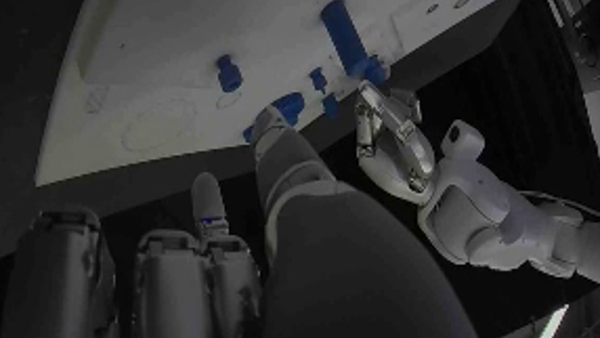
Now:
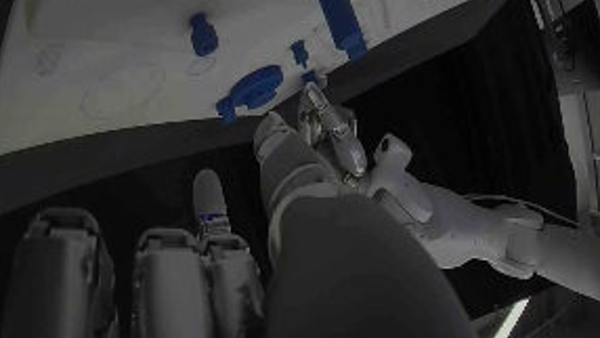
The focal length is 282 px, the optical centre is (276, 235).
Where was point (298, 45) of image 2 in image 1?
[316, 72]
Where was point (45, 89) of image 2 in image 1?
[91, 125]
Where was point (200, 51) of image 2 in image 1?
[226, 87]
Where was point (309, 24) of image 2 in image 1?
[323, 53]
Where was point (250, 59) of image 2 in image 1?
[272, 90]
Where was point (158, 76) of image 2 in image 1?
[190, 110]
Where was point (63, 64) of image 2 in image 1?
[108, 103]
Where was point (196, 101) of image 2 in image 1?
[225, 130]
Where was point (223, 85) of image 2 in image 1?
[249, 114]
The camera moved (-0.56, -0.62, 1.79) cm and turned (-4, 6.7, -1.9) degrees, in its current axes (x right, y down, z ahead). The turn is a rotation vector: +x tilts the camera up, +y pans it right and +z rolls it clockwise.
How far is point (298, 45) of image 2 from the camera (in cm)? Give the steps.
Same point in image 1: (316, 72)
Lens distortion: too large to triangulate
Depth by eye ≈ 24.1 cm
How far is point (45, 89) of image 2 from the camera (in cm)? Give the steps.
Same point in image 1: (91, 125)
Lens distortion: too large to triangulate
Depth by eye ≈ 11.7 cm
